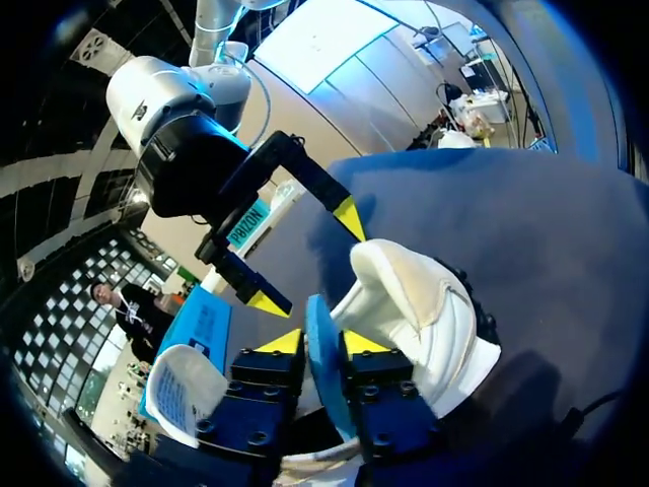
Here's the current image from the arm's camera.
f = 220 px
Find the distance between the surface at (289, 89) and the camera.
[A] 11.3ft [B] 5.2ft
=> B
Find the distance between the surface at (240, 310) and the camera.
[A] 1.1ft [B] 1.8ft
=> B
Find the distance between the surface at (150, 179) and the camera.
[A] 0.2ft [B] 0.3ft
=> B
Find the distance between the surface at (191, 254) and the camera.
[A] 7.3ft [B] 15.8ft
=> A
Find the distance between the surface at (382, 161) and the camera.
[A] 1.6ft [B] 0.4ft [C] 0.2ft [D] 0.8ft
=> A
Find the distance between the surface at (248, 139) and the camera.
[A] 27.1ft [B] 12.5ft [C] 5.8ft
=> C
